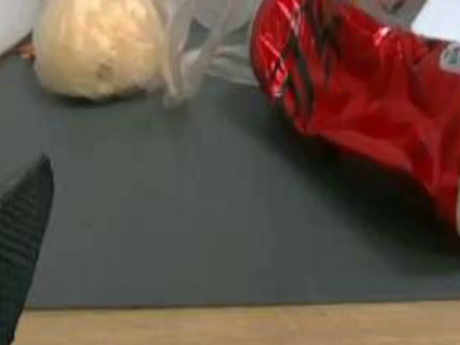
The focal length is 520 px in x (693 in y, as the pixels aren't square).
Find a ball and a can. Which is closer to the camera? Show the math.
Ball: pixel (98, 30), depth ≈ 30.0 cm
Can: pixel (386, 96), depth ≈ 23.0 cm
Depths: 23.0 < 30.0
Closer to the camera: can
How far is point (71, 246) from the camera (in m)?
0.23
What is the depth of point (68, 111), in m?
0.31
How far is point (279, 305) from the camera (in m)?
0.20
